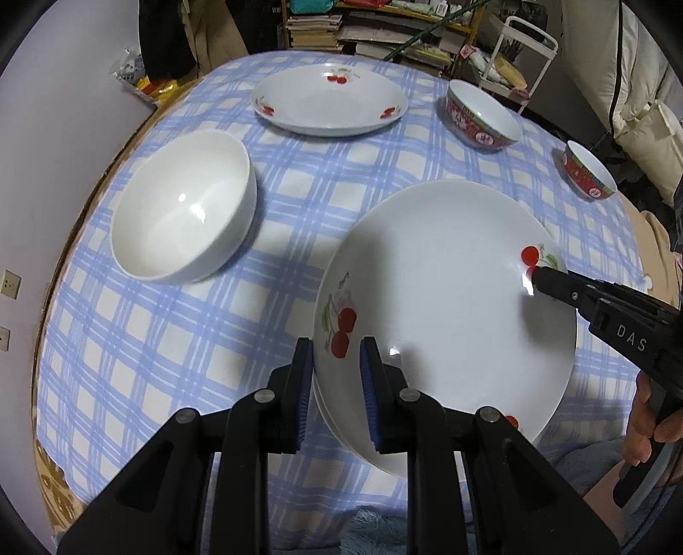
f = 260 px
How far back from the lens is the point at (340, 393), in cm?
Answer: 12.8
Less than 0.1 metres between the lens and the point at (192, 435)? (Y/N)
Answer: Y
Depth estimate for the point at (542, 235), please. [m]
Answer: 0.145
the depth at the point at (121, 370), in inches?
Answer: 6.8
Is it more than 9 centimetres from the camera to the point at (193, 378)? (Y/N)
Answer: Y
